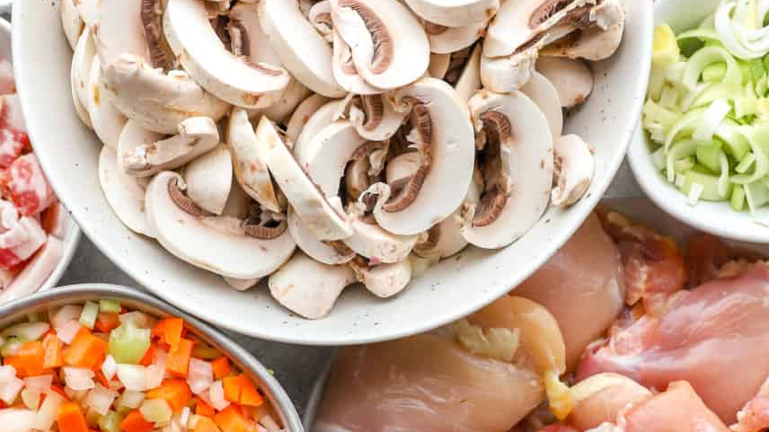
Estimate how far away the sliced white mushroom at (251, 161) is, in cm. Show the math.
Edge pixels: (233, 109), (269, 213)
True size: about 3.4 cm
Apparent size = sqrt((269 - 233)^2 + (213 - 109)^2) = 110 px
Focal length: about 1990 px
Depth = focal length * true size / apparent size = 1990 * 3.4 / 110 = 61.5 cm
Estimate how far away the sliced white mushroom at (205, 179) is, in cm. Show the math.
Edge pixels: (220, 143), (219, 215)
True size: about 2.3 cm
Apparent size = sqrt((220 - 219)^2 + (215 - 143)^2) = 72 px
Depth = focal length * true size / apparent size = 1990 * 2.3 / 72 = 63.6 cm
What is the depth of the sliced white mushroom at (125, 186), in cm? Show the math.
Edge pixels: (102, 149), (152, 235)
True size: about 3.2 cm
Apparent size = sqrt((152 - 102)^2 + (235 - 149)^2) = 99 px
Depth = focal length * true size / apparent size = 1990 * 3.2 / 99 = 64.3 cm
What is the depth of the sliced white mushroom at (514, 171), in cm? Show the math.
Edge pixels: (515, 92), (506, 246)
True size: about 4.9 cm
Apparent size = sqrt((515 - 506)^2 + (246 - 92)^2) = 154 px
Depth = focal length * true size / apparent size = 1990 * 4.9 / 154 = 63.3 cm
